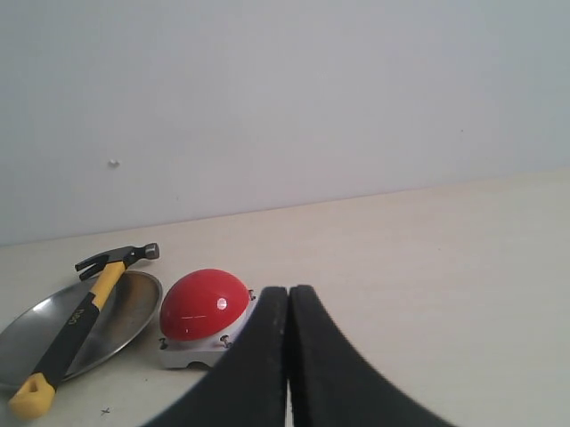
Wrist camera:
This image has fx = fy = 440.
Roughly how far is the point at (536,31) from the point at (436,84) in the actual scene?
about 13.0 cm
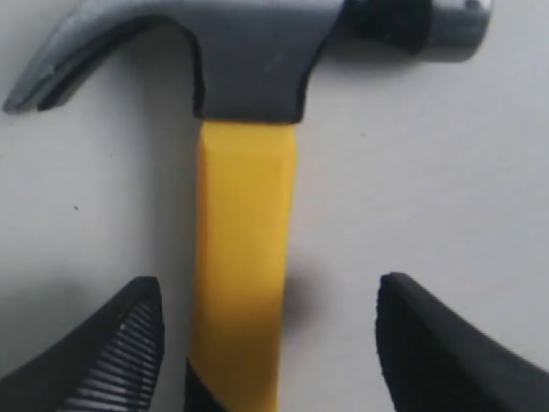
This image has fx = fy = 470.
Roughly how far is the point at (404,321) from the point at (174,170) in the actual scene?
about 7.3 cm
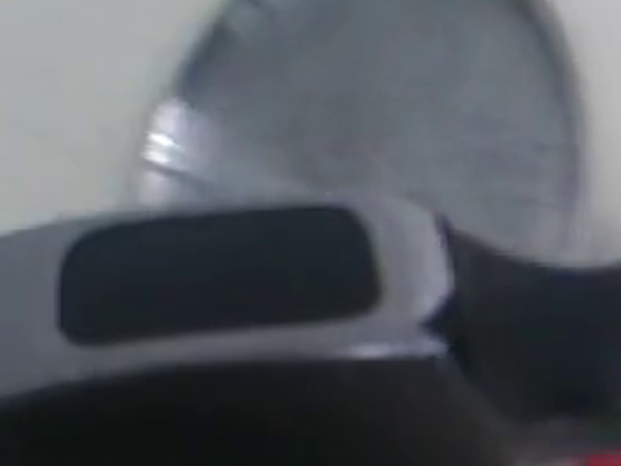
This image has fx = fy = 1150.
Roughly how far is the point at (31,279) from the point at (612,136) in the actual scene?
about 29.9 cm
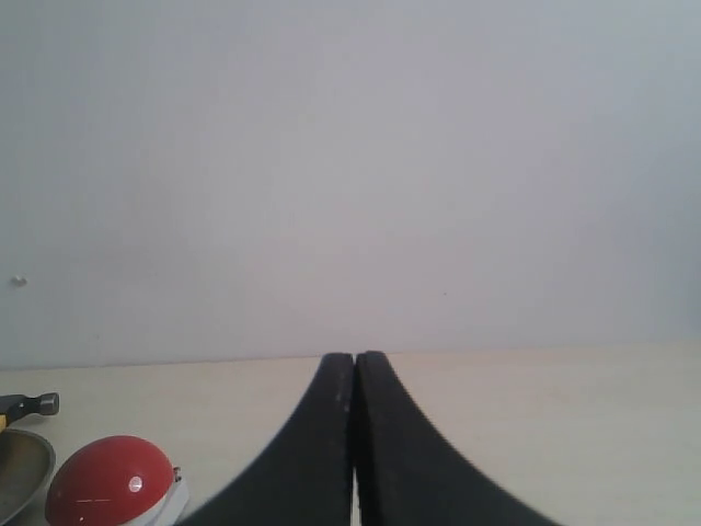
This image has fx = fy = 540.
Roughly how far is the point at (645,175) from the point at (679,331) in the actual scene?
about 21.6 cm
